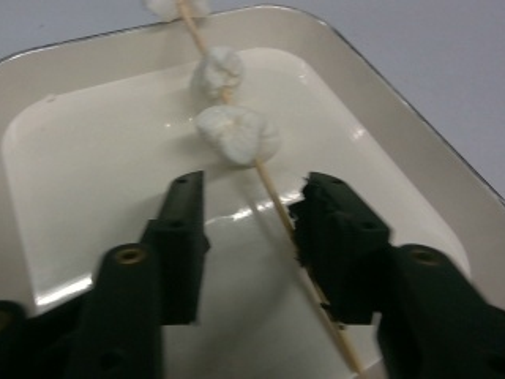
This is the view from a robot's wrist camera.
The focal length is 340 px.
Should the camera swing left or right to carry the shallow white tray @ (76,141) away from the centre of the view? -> Right
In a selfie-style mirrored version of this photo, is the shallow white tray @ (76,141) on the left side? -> No
